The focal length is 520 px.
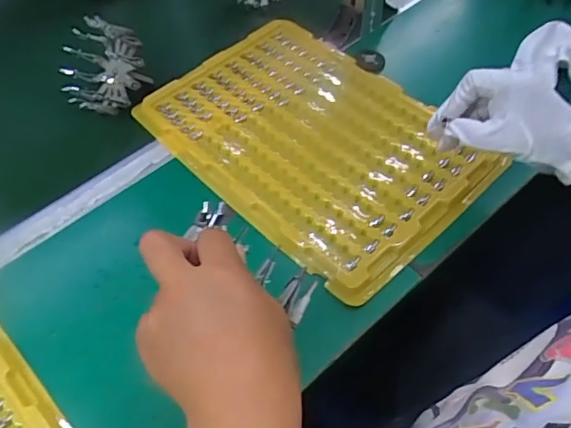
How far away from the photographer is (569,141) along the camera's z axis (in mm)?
432

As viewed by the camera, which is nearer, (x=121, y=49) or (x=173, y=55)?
(x=121, y=49)

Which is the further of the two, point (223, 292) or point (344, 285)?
point (344, 285)

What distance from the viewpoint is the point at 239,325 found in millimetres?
262

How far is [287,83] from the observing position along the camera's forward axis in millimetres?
676

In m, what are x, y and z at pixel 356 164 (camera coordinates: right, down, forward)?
(0.081, -0.056, 0.596)

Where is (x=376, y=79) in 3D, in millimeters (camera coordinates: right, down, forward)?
(118, -174, 677)

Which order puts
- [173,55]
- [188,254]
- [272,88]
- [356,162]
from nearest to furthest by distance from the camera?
1. [188,254]
2. [356,162]
3. [272,88]
4. [173,55]

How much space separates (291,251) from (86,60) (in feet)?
1.26

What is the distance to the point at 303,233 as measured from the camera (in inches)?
21.06

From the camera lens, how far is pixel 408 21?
0.75 m

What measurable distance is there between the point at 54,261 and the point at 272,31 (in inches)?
16.26

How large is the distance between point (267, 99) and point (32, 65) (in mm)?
302

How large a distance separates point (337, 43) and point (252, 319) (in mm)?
544

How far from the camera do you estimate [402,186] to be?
1.840ft

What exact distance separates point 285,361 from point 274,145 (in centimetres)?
38.0

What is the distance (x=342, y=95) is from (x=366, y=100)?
0.03 meters

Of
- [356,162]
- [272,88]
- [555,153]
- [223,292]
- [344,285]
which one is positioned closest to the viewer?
[223,292]

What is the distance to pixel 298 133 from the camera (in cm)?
61.5

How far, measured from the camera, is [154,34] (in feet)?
2.75

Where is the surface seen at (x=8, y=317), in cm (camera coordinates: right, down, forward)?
(-26.3, 9.8, 49.5)

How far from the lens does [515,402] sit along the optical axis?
0.29 metres

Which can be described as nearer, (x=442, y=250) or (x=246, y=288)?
(x=246, y=288)
